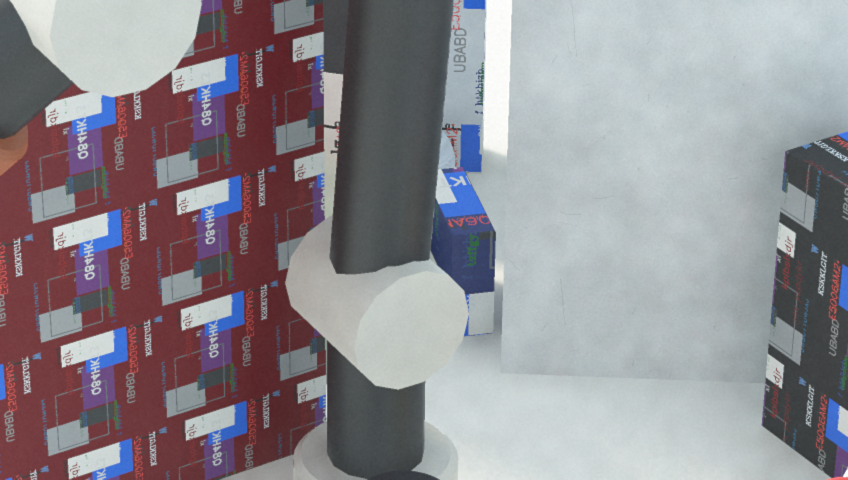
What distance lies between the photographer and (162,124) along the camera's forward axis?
4.524 ft

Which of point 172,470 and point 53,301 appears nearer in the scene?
point 53,301

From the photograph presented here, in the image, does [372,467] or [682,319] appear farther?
[682,319]

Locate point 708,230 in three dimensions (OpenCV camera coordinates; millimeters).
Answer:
(159, -5, 1546)

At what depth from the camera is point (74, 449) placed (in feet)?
4.717

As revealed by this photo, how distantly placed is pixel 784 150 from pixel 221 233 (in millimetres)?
319

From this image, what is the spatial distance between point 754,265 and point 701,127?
93 mm

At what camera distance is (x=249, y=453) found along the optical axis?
150.6 centimetres

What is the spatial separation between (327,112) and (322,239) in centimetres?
21.1

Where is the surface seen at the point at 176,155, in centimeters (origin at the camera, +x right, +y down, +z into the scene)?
(-12.5, -4.3, 139.2)

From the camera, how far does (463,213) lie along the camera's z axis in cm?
162.0

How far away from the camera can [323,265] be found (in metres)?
1.405

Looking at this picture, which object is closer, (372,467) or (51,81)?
(51,81)

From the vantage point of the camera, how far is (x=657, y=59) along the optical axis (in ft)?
4.906

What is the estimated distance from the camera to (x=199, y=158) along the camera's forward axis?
4.595ft

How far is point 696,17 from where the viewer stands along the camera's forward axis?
58.34 inches

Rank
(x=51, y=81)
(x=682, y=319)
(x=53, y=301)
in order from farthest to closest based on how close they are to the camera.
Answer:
(x=682, y=319), (x=53, y=301), (x=51, y=81)

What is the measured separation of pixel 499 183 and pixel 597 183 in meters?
0.269

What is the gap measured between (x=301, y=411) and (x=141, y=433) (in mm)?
99

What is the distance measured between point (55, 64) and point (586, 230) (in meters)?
0.510

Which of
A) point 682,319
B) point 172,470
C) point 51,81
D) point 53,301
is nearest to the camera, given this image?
point 51,81

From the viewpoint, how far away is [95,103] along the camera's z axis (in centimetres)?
135.1

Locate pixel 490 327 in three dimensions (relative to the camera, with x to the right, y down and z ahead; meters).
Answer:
(0.039, 0.052, 1.635)
